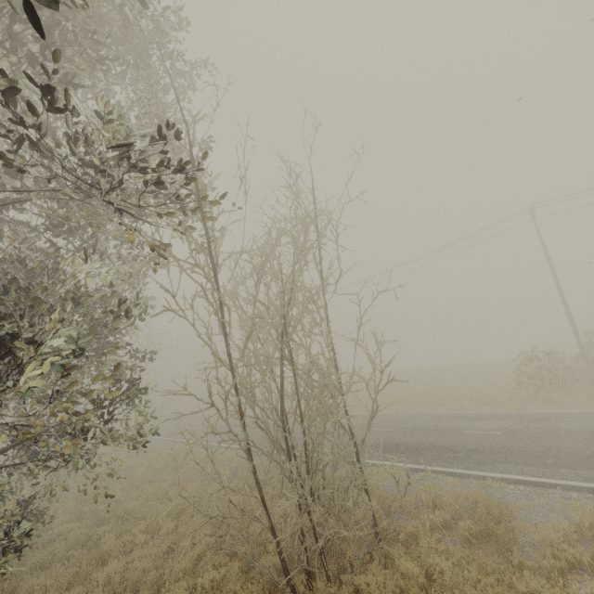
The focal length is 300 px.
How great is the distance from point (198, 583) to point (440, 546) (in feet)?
19.3

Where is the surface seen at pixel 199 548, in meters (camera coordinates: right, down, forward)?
(-2.76, 7.10, 8.37)

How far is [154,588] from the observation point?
7527 mm

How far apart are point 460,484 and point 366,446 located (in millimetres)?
5056

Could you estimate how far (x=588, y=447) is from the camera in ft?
33.0

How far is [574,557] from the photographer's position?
611 cm

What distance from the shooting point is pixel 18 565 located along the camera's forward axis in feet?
32.9

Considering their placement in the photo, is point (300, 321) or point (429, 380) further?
point (429, 380)

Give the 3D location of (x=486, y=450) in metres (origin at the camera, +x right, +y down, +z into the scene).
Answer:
(7.28, 5.89, 11.39)

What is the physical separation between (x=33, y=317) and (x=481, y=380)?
2722cm

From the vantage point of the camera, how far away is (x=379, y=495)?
9.12 meters

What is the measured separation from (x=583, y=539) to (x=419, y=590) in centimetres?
417

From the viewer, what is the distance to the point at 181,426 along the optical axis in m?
29.2

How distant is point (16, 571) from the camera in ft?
32.1

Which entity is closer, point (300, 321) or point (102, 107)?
point (102, 107)

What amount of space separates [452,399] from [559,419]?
6.92 m

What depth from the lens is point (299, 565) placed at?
620 centimetres

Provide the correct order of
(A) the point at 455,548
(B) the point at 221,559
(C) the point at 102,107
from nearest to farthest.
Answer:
(C) the point at 102,107 → (A) the point at 455,548 → (B) the point at 221,559

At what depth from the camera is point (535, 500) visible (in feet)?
27.3

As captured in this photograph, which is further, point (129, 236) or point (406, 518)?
point (406, 518)

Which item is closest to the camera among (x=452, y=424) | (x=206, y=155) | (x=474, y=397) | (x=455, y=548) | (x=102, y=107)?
(x=102, y=107)

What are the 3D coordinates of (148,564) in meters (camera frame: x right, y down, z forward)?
(-4.14, 7.49, 8.30)
